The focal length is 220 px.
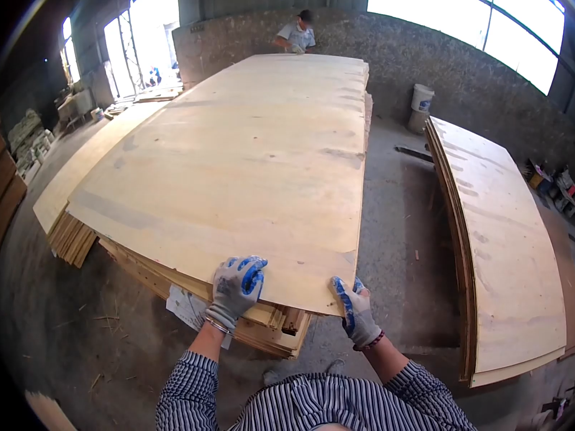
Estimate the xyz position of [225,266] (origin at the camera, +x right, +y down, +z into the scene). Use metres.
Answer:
(-0.127, 0.102, 0.426)

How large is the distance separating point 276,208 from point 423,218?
5.267ft

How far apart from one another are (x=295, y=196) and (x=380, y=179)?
1.71 metres

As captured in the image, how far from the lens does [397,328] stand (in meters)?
1.23

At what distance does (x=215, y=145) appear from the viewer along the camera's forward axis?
771 millimetres

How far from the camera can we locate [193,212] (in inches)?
22.43

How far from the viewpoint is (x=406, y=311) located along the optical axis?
1268 millimetres

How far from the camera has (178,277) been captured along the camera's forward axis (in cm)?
47.0

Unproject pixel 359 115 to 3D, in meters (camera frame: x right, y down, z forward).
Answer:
(0.316, -0.453, 0.885)

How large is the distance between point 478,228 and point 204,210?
1477 millimetres

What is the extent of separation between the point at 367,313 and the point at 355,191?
13.29 inches

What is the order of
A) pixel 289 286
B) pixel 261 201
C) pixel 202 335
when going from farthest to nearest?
pixel 261 201
pixel 289 286
pixel 202 335

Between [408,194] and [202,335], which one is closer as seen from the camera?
[202,335]

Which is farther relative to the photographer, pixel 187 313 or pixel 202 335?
pixel 187 313

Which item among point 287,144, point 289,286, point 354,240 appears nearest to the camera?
point 289,286

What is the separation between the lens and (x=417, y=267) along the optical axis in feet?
4.64

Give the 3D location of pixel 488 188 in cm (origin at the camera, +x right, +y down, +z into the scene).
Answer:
(165.6, -21.8, 125.5)

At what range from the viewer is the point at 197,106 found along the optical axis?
1058 mm

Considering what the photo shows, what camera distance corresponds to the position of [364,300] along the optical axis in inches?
15.67

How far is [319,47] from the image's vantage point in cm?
243.7

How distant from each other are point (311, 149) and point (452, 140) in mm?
1805

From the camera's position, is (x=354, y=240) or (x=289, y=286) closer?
(x=289, y=286)

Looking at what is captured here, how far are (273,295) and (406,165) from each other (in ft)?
7.30
